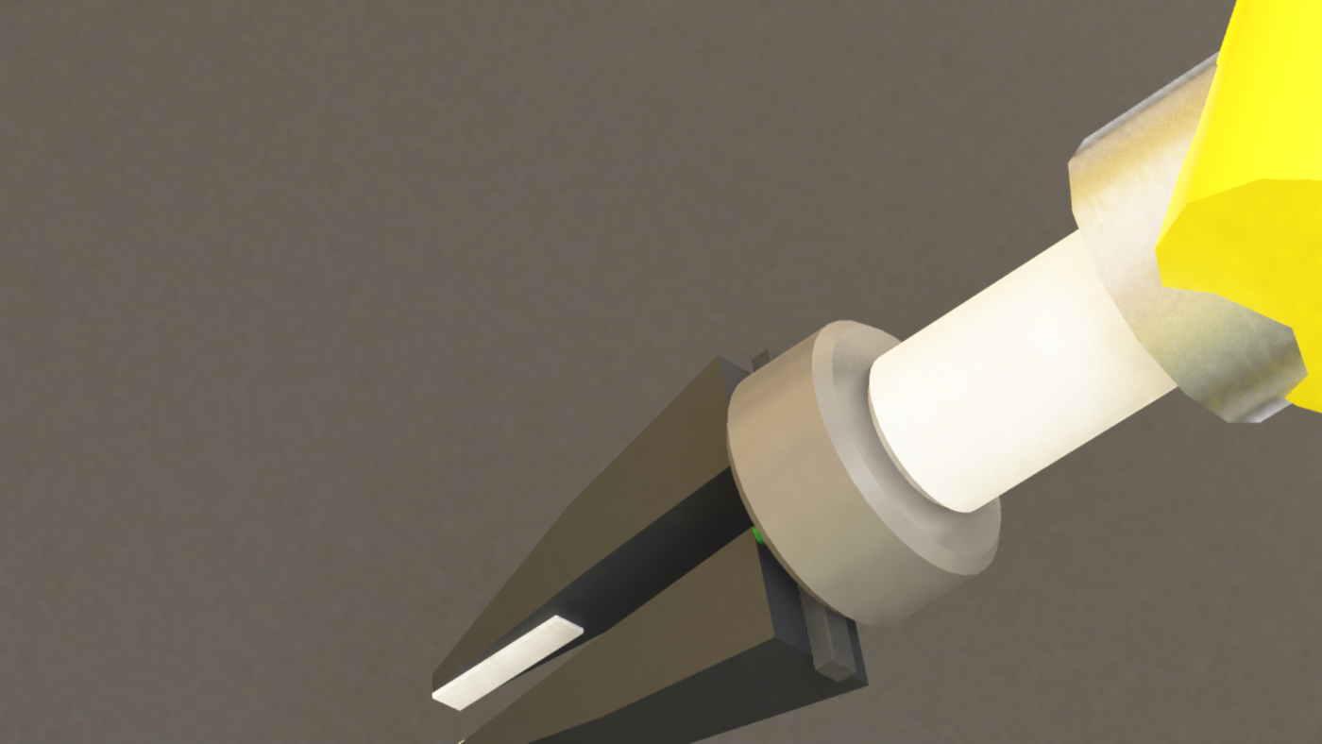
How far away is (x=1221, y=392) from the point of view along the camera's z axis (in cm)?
87.1

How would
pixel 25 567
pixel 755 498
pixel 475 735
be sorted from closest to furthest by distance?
pixel 755 498 < pixel 475 735 < pixel 25 567

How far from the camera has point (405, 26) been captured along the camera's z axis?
1258 millimetres

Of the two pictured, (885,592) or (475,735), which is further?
(475,735)

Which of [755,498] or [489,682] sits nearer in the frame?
[755,498]

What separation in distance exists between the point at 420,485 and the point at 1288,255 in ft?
1.32

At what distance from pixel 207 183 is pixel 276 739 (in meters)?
0.18

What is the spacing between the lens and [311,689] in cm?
114.9

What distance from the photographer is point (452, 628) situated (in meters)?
1.16

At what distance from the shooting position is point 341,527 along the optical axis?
1.17 m

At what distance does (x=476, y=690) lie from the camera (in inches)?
39.37

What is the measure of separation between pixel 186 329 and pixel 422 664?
0.429ft

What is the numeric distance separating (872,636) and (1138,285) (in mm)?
310

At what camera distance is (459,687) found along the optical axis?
998 millimetres

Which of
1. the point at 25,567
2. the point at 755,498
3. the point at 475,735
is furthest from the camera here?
the point at 25,567

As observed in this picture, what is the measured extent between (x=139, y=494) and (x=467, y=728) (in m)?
0.12

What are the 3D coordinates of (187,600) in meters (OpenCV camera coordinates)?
(-0.134, 0.065, 1.163)

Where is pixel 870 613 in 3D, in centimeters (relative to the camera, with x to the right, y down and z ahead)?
(4.7, 5.4, 92.4)

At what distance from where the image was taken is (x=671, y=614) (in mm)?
941

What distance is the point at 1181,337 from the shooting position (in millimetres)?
862

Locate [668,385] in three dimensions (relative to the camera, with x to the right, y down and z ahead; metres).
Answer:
(0.002, 0.004, 1.195)

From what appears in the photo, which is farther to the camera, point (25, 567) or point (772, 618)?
point (25, 567)

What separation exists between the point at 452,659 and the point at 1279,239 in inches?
10.31
